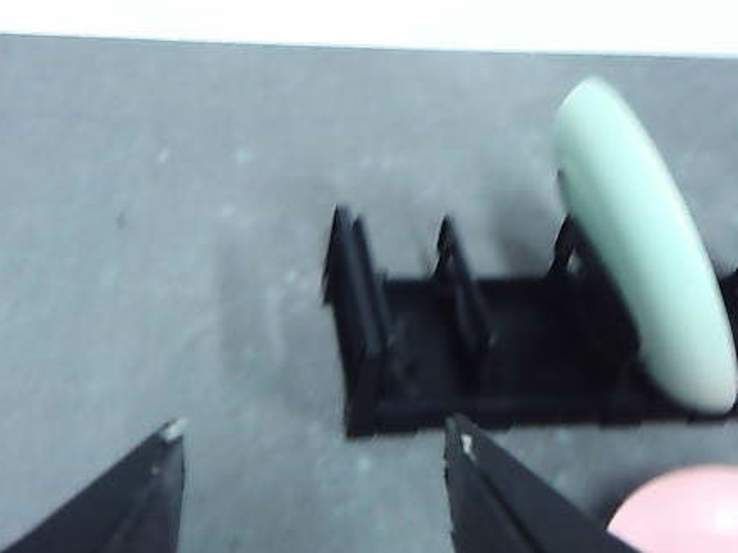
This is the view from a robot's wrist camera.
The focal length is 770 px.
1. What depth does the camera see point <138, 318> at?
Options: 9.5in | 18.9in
18.9in
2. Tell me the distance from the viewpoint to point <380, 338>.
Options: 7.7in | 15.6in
15.6in
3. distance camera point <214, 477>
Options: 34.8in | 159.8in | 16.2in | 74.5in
16.2in
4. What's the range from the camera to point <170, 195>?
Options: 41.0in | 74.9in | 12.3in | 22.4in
22.4in
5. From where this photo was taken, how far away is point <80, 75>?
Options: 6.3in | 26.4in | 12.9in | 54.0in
26.4in
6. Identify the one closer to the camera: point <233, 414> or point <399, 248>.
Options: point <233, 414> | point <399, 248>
point <233, 414>
